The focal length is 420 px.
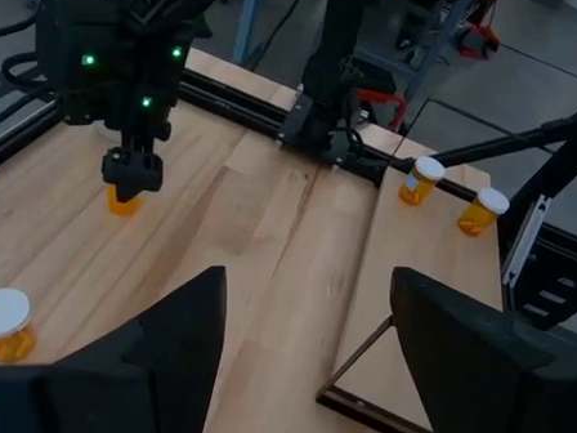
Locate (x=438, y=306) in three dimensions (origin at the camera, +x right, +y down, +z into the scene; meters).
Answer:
(0.029, 0.018, 0.082)

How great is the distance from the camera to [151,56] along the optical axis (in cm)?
37.7

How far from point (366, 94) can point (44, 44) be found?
2134 mm

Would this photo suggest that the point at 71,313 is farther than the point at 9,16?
No

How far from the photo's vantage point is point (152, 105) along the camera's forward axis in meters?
0.412

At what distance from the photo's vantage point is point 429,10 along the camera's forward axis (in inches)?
125.53

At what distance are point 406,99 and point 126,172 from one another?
7.796 ft

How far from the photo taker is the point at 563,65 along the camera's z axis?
422.1 cm

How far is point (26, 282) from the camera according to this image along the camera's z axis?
1.460 ft

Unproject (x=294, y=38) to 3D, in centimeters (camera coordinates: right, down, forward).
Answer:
(4.2, -132.0, 307.8)

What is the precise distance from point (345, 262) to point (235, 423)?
27.0 centimetres

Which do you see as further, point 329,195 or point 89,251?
point 329,195

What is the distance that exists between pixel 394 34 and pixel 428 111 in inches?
23.42

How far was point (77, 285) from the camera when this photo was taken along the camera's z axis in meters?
0.460

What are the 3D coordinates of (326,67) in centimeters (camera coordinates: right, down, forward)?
(5.7, -22.3, 62.6)

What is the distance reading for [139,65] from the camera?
38.1 centimetres

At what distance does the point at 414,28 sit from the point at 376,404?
10.888 feet

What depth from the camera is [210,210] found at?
23.29 inches

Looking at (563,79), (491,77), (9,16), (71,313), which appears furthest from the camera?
(563,79)

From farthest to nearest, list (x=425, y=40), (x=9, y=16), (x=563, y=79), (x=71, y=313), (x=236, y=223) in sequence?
(x=563, y=79) → (x=425, y=40) → (x=9, y=16) → (x=236, y=223) → (x=71, y=313)

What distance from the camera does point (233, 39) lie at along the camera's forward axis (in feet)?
9.254

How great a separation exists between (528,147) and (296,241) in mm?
376

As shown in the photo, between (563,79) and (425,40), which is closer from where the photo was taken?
(425,40)
